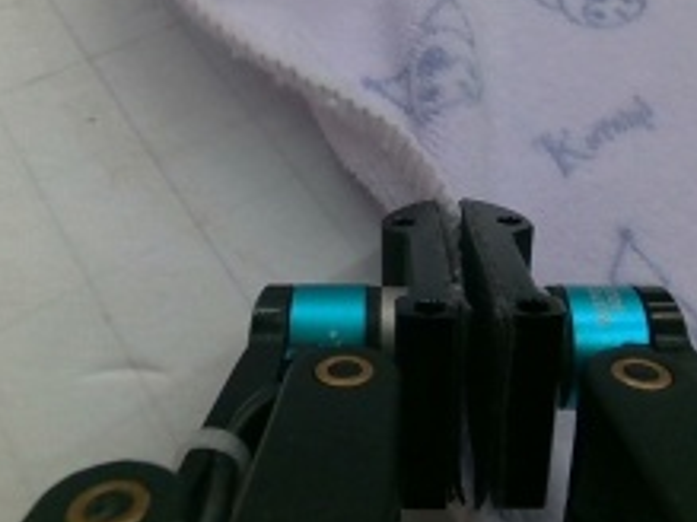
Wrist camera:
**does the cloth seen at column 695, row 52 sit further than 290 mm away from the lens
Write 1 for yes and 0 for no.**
0

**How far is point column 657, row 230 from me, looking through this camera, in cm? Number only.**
10

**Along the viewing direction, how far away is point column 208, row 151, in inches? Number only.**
5

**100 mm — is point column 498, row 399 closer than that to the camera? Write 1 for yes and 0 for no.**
1

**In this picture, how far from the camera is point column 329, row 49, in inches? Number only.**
5

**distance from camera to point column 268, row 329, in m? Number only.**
0.08

